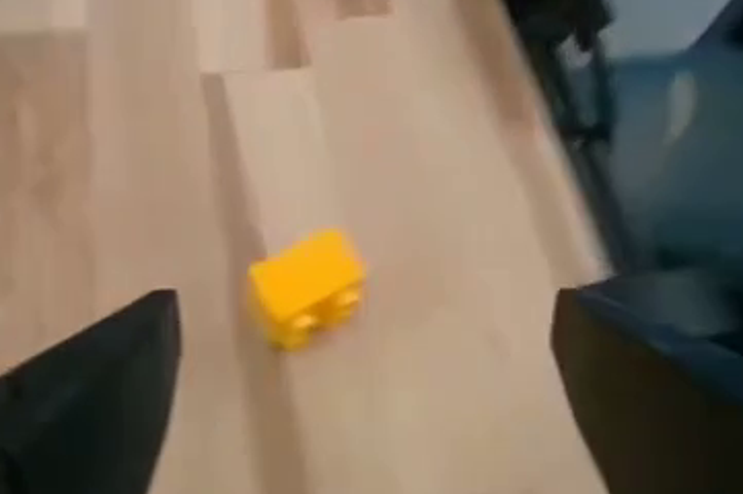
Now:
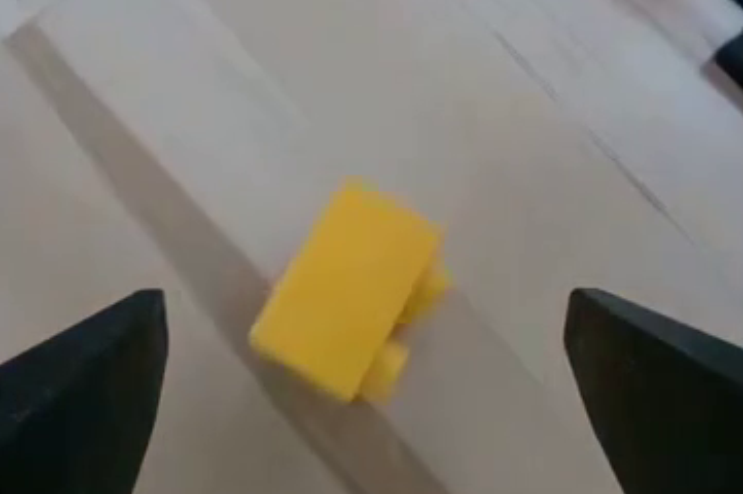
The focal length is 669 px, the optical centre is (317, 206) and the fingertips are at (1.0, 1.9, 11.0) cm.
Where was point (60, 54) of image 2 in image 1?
[228, 105]
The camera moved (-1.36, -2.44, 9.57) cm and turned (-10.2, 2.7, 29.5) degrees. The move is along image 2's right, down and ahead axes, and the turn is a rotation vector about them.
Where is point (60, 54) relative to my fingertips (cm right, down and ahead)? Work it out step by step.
In image 1: (228, 105)
Lens distortion: small
With the camera's turn undone = (228, 105) rotated by (10.2, -2.7, -29.5) degrees = (122, 51)
Disparity in x = 122 - 60 = 62 px
Pixels from centre = 122 - 317 = -195 px
Depth = (focal length * move right - pixels from centre * move ahead) / disparity = (669 * (-1.36) - (-195) * 9.57) / 62 = (-909.84 - (-1866.15)) / 62 = 956.31 / 62 = 15.4 cm
Right of the camera = (x - centre x) * depth / focal length = (60 - 317) * 15.4 / 669 = -5.9 cm
Down from the camera = (y - centre y) * depth / focal length = (54 - 206) * 15.4 / 669 = -3.5 cm
From the fingertips = (right, down, depth) - fingertips = (-5.9, -3.5, 15.4) - (1.0, 1.9, 11.0) = (-6.9, -5.4, 4.4) cm
If I closed now, would that point be between the fingertips? no
